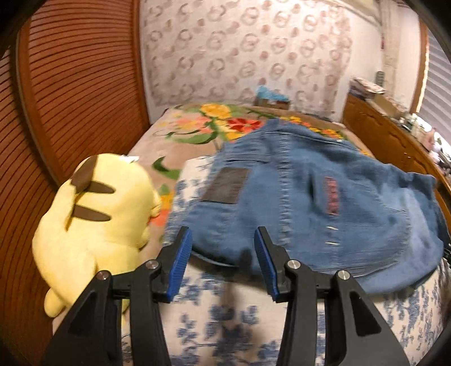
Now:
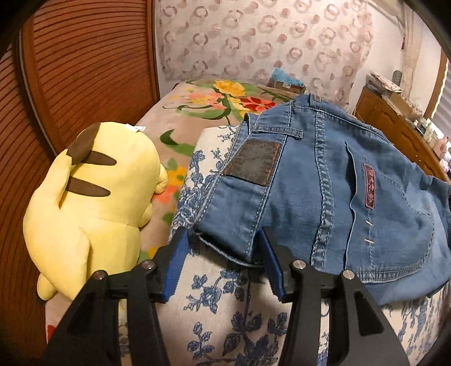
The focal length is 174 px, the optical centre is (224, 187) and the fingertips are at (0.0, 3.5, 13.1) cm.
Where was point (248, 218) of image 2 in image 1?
[219, 231]
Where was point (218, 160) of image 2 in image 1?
[197, 188]
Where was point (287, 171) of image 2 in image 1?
[253, 191]
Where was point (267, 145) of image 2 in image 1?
[237, 171]
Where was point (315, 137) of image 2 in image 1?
[280, 159]
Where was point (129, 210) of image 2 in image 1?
[129, 233]
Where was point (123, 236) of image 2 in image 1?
[125, 255]
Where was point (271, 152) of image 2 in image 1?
[239, 177]
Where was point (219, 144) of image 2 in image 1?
[199, 173]
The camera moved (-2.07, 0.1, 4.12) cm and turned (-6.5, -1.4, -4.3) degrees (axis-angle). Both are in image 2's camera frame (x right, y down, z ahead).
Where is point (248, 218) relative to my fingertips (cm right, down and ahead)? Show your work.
Match in image 1: (219, 231)
Lens distortion: small
Without the rotation = (219, 231) rotated by (6.5, 1.4, 4.3) degrees = (221, 210)
Shift in x = 221 − 248 = -27 px
Pixels from centre = 221 − 224 = -3 px
Depth = (focal length × move right − pixels from centre × move ahead) ÷ shift = (174 × (-2.07) − (-3) × 4.12) ÷ (-27) = (-360.18 − (-12.36)) ÷ (-27) = -347.82 ÷ (-27) = 12.9 cm
Right of the camera = (x − centre x) × depth ÷ focal length = (248 − 224) × 12.9 ÷ 174 = 1.8 cm
Down from the camera = (y − centre y) × depth ÷ focal length = (218 − 187) × 12.9 ÷ 174 = 2.3 cm
Offset = (right, down, depth) − fingertips = (1.8, 2.3, 12.9) − (0.0, 3.5, 13.1) = (1.8, -1.2, -0.2) cm
Between the fingers? maybe
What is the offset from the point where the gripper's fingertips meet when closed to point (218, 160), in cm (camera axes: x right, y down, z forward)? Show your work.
Match in image 1: (197, 188)
Lens distortion: small
Without the rotation = (197, 188) rotated by (6.5, 1.4, 4.3) degrees = (202, 166)
Shift in x = 202 − 218 = -16 px
Pixels from centre = 202 − 224 = -22 px
Depth = (focal length × move right − pixels from centre × move ahead) ÷ shift = (174 × (-2.07) − (-22) × 4.12) ÷ (-16) = (-360.18 − (-90.64)) ÷ (-16) = -269.54 ÷ (-16) = 16.8 cm
Right of the camera = (x − centre x) × depth ÷ focal length = (218 − 224) × 16.8 ÷ 174 = -0.6 cm
Down from the camera = (y − centre y) × depth ÷ focal length = (160 − 187) × 16.8 ÷ 174 = -2.6 cm
Offset = (right, down, depth) − fingertips = (-0.6, -2.6, 16.8) − (0.0, 3.5, 13.1) = (-0.6, -6.1, 3.7) cm
Between the fingers? no
